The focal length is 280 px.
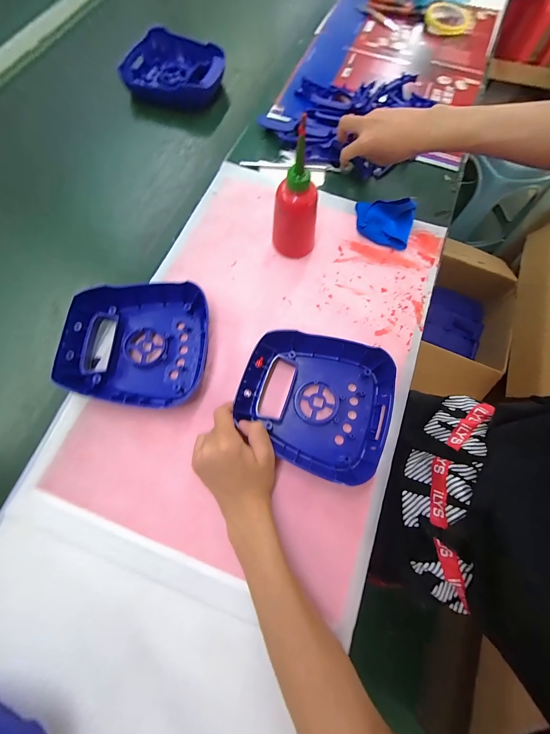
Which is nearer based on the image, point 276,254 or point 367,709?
point 367,709

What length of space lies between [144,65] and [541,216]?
149.3 centimetres

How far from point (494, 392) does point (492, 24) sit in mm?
936

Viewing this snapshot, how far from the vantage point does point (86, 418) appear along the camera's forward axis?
0.362 meters

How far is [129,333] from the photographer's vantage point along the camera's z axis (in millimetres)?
382

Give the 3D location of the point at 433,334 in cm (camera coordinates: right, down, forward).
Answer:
(59.8, -12.3, 104.7)

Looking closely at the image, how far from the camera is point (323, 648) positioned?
25.0 cm

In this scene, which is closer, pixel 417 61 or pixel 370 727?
pixel 370 727

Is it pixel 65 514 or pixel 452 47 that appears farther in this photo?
pixel 452 47

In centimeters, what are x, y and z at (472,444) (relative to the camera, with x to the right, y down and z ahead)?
(28.4, 11.1, 39.8)

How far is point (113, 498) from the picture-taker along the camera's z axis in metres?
0.324

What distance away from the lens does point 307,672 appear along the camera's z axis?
0.233 metres

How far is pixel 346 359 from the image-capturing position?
0.383 meters

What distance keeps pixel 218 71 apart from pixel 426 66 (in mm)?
463

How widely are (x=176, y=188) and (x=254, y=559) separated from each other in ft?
1.840

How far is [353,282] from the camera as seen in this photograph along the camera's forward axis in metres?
0.433

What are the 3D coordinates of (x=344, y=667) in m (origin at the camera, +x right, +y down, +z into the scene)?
(0.064, 0.272, 0.250)

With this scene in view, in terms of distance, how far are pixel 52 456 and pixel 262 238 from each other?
425mm

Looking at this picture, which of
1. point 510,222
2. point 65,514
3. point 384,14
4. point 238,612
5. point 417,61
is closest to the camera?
point 238,612

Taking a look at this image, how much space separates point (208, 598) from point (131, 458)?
17.6cm

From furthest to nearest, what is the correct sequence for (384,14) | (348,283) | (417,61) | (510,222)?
(510,222)
(384,14)
(417,61)
(348,283)

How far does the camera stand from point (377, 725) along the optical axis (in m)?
0.236

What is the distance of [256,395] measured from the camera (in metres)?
0.347
